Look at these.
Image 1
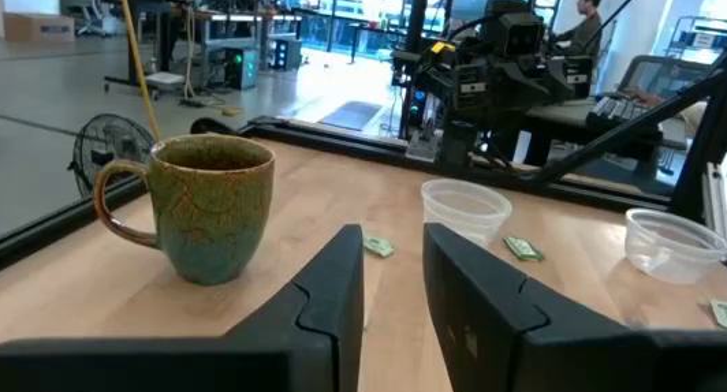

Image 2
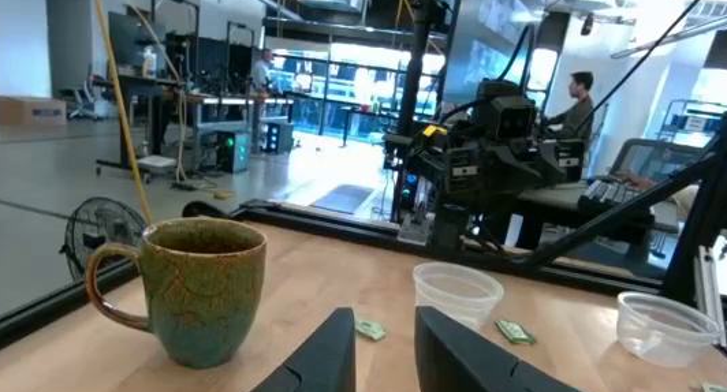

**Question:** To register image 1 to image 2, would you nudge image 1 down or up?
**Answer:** Down

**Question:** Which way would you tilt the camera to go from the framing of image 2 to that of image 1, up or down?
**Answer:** Down

